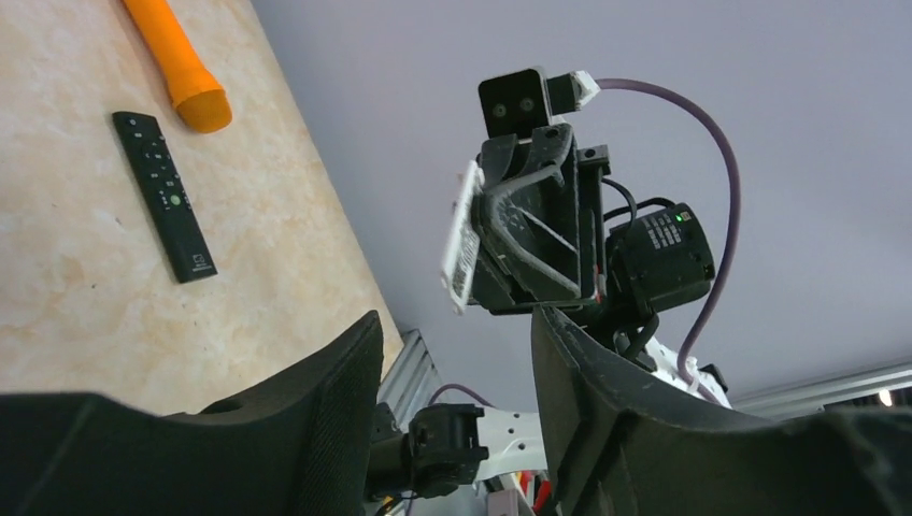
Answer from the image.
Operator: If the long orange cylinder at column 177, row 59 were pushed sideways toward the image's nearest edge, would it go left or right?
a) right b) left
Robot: b
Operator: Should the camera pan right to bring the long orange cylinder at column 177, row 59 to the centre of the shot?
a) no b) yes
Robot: a
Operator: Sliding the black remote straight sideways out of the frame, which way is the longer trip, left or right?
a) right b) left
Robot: a
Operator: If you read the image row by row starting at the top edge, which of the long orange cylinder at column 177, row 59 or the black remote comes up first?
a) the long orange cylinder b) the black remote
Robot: a
